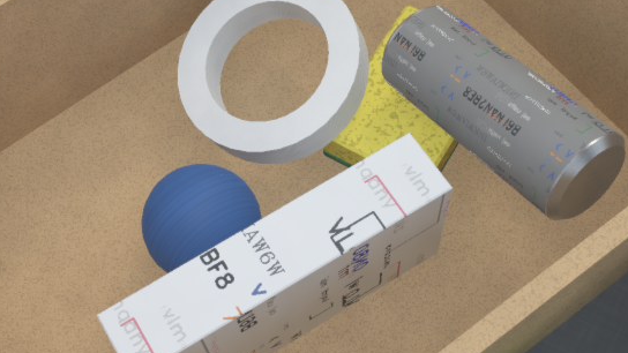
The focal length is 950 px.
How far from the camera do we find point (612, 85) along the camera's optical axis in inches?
22.01

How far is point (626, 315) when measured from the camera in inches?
21.06

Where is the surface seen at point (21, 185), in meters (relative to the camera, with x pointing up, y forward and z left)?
(-0.005, 0.578, 0.180)

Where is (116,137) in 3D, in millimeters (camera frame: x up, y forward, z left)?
(24, 590, 124)

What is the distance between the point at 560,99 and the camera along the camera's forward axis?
1.572 ft

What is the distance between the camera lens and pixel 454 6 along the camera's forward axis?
0.62 m

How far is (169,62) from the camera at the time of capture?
61.2 cm

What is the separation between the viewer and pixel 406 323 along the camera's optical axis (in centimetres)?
53.4

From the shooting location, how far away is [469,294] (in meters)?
0.54

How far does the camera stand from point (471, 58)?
0.50 m

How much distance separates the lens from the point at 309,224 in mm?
462
